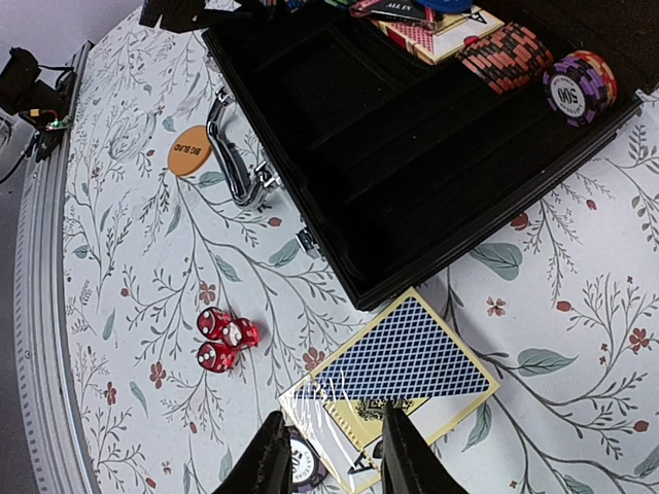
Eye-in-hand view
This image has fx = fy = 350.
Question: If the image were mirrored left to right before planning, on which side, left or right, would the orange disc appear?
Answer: right

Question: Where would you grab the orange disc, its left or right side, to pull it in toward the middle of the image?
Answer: right

